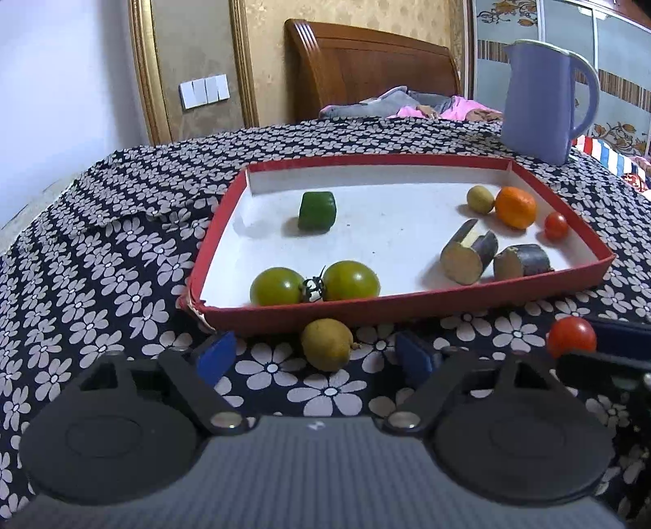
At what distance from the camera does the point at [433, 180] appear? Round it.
12 in
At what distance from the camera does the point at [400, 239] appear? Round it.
9 in
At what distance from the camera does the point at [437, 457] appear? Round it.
2 in
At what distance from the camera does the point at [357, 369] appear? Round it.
6 in
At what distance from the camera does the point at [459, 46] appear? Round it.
83 in
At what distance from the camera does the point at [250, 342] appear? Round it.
7 in
